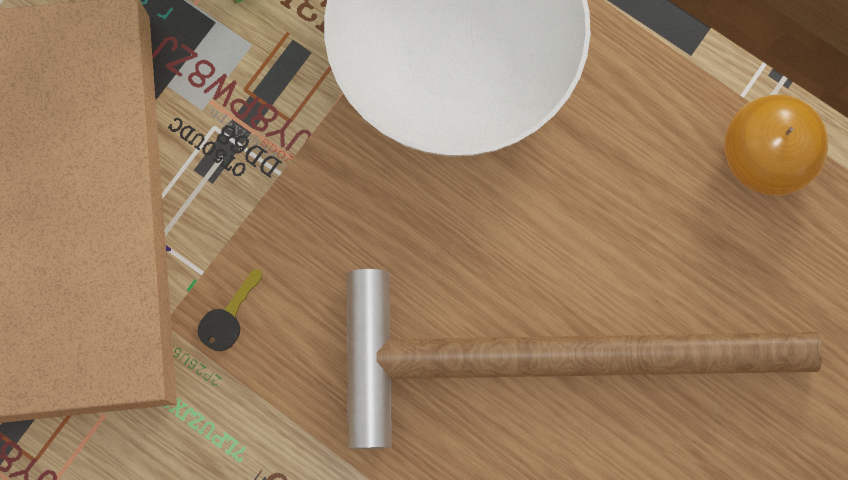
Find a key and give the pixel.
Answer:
(226, 319)

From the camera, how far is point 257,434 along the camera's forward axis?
2.981 feet

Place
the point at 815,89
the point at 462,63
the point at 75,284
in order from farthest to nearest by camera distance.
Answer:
the point at 815,89, the point at 462,63, the point at 75,284

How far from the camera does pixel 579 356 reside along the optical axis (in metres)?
0.891

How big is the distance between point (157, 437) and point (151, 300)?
3.61 inches

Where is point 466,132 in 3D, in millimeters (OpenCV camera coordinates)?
(27, -69, 929)

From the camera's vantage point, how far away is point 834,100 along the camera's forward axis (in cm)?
160.6

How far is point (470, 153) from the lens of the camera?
2.902ft

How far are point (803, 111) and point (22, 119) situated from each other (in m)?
0.485

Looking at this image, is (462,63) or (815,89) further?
(815,89)

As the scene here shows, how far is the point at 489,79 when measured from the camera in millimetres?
946

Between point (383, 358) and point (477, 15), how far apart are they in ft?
0.781

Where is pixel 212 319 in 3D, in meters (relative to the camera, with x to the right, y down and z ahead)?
(-0.134, 0.051, 0.918)

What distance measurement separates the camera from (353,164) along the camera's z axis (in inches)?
37.02

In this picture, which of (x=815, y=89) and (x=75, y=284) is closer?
(x=75, y=284)

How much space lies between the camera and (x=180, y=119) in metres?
0.946

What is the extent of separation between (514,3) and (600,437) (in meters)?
0.288

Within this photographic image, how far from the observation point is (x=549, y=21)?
938 mm
